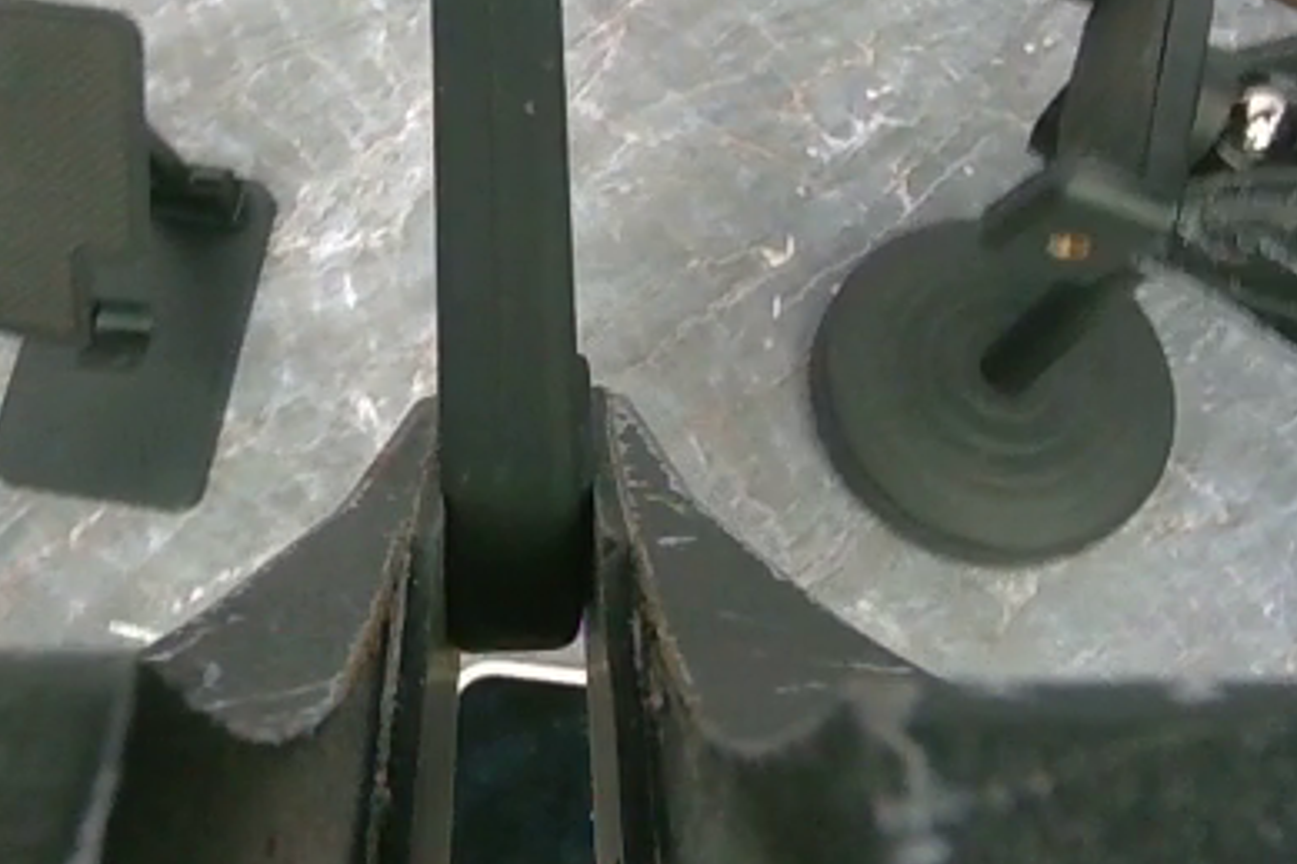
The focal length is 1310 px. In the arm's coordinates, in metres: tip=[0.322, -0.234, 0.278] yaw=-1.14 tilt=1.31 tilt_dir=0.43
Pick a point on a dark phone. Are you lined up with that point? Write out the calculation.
Dark phone: at (501, 228)
Spot straight below the gripper: (527, 429)
Gap right in the picture ≈ -0.001 m
Gap up in the picture ≈ 0.004 m
Picture right, in the arm's axes = (cos(yaw), sin(yaw)) = (cos(-1.14), sin(-1.14)) = (0.418, -0.909)
Picture up, in the arm's axes = (-sin(yaw), cos(yaw)) = (0.909, 0.418)
Move = gap right × picture right + gap up × picture up = -0.001 × (0.418, -0.909) + 0.004 × (0.909, 0.418) = (0.003, 0.003) m
Target = tip + move = (0.322, -0.234) + (0.003, 0.003) = (0.325, -0.231) m
Length of the move = √(0.003² + 0.003²) = 0.004 m
Lined up (within 0.02 m)? 0.004 < 0.02, so yes
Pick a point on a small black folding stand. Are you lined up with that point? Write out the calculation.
Small black folding stand: at (75, 245)
Spot straight below the gripper: (527, 429)
Gap right in the picture ≈ -0.123 m
Gap up in the picture ≈ 0.103 m
Picture right, in the arm's axes = (cos(yaw), sin(yaw)) = (cos(-1.14), sin(-1.14)) = (0.418, -0.909)
Picture up, in the arm's axes = (-sin(yaw), cos(yaw)) = (0.909, 0.418)
Move = gap right × picture right + gap up × picture up = -0.123 × (0.418, -0.909) + 0.103 × (0.909, 0.418) = (0.042, 0.155) m
Target = tip + move = (0.322, -0.234) + (0.042, 0.155) = (0.364, -0.079) m
Length of the move = √(0.042² + 0.155²) = 0.161 m
Lined up (within 0.02 m)? 0.161 ≥ 0.02, so no
